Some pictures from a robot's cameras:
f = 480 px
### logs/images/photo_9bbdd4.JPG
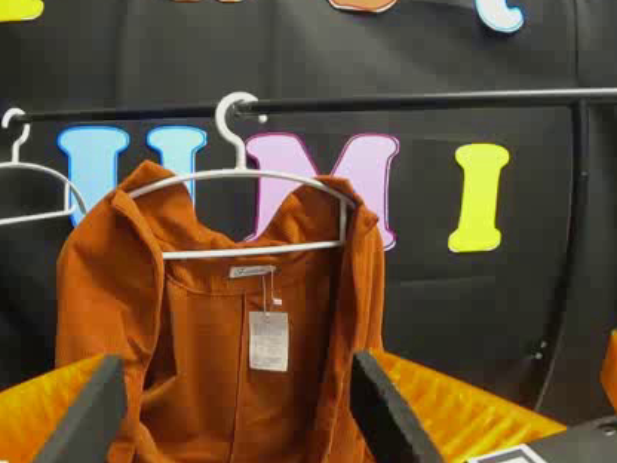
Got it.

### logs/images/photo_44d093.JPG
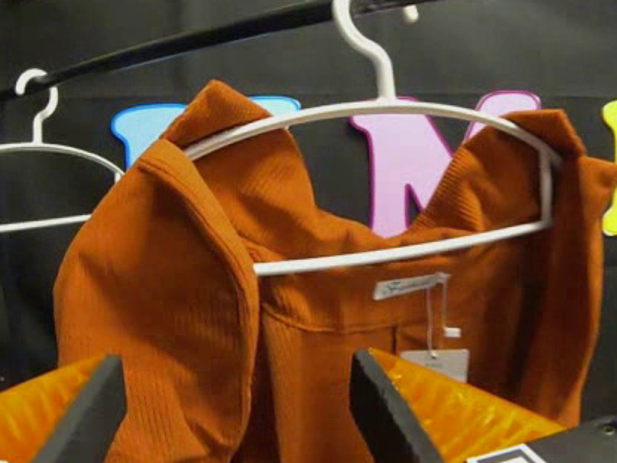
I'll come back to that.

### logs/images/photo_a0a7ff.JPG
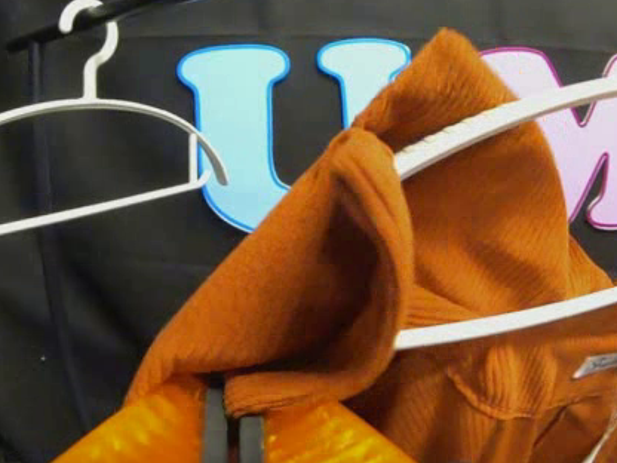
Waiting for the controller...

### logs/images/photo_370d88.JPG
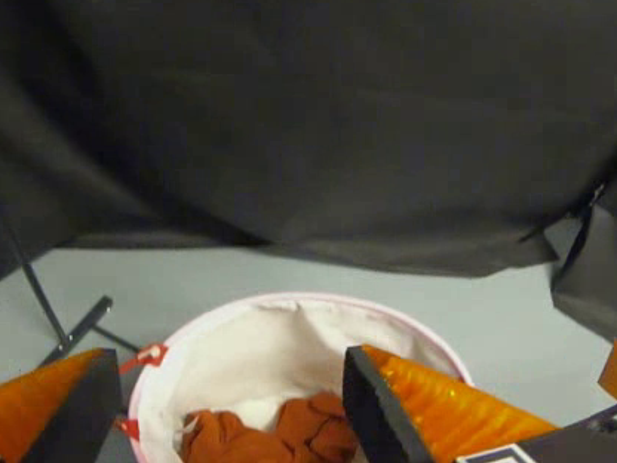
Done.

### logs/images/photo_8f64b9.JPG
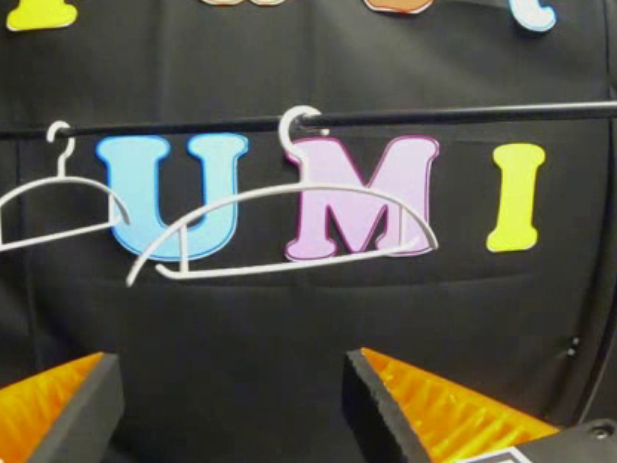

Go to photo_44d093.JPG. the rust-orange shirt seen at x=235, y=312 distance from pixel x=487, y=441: 15.2cm
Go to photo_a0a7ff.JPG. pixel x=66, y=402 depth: 80.5cm
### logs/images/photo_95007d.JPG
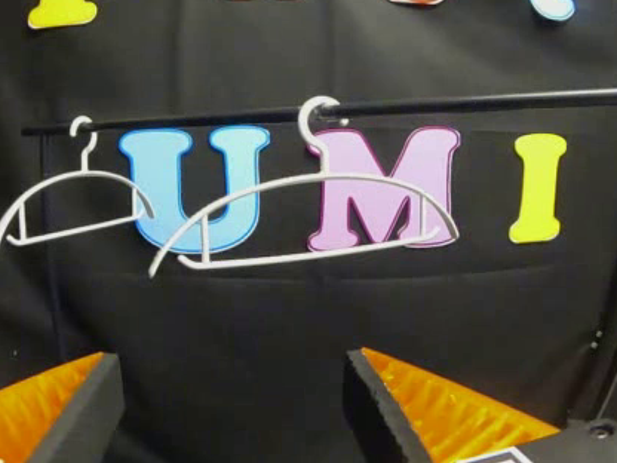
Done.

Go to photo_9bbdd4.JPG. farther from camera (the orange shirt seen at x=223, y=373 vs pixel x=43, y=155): pixel x=43, y=155
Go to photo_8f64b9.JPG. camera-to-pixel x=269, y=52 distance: 99.2cm
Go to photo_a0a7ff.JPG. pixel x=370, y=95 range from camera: 62.3cm
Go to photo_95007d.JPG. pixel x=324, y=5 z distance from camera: 98.5cm
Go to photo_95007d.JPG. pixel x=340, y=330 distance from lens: 108.7cm
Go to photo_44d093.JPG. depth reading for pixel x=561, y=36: 73.9cm
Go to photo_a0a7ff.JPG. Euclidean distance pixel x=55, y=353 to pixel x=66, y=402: 13.5cm
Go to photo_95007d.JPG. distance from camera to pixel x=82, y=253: 99.5cm
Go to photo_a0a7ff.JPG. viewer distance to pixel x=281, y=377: 12.9cm
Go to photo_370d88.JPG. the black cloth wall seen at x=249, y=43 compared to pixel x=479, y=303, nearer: the black cloth wall seen at x=249, y=43
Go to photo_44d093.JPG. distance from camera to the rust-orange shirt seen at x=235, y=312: 22.8cm
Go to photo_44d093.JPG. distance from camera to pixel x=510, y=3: 73.9cm
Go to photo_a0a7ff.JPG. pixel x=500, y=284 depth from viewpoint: 17.3cm
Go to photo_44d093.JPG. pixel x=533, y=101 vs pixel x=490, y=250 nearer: pixel x=490, y=250
